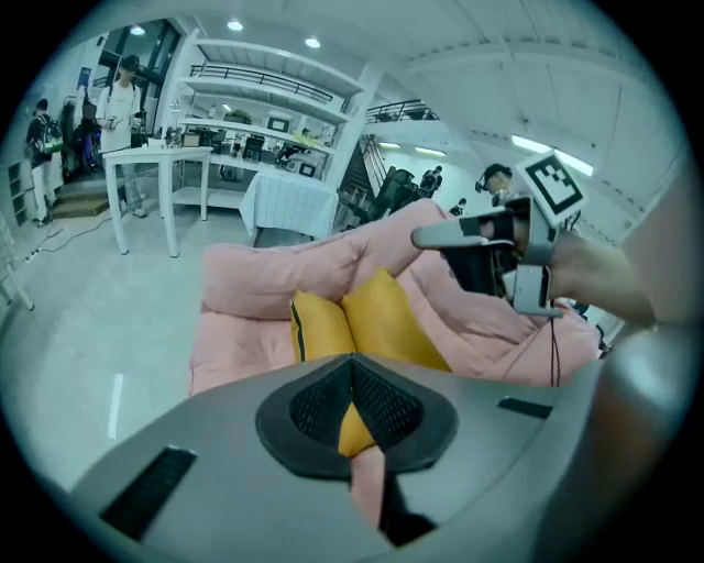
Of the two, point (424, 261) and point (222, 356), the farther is point (424, 261).
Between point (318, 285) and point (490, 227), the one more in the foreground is point (490, 227).
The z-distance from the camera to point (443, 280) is 38 centimetres.
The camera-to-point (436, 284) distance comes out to 40 centimetres.
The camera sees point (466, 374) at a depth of 26 centimetres.
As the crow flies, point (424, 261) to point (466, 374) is 30 centimetres.
